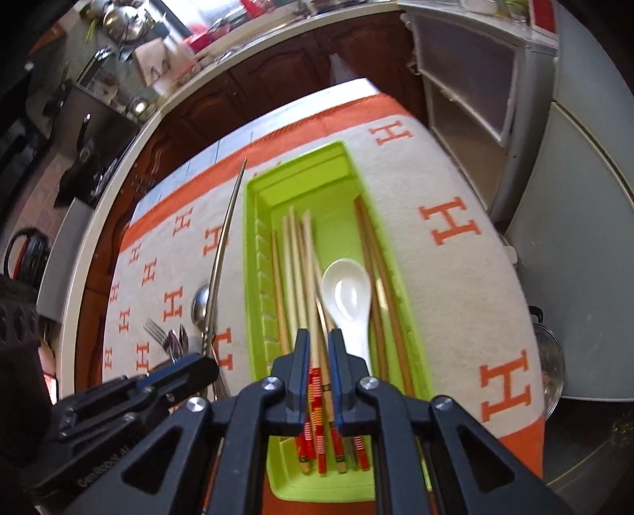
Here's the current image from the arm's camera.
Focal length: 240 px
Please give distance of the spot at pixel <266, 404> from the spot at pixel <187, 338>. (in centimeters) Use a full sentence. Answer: The vector from the spot at pixel <266, 404> to the spot at pixel <187, 338> has a length of 22.2 cm.
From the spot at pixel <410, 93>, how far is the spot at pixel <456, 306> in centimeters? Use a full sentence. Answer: A straight line from the spot at pixel <410, 93> to the spot at pixel <456, 306> would be 109.0 cm long.
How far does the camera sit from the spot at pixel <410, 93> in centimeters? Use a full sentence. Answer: The camera sees the spot at pixel <410, 93> at a depth of 80.5 cm.
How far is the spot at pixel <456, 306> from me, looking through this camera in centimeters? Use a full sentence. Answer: The photo places the spot at pixel <456, 306> at a depth of 16.7 cm.
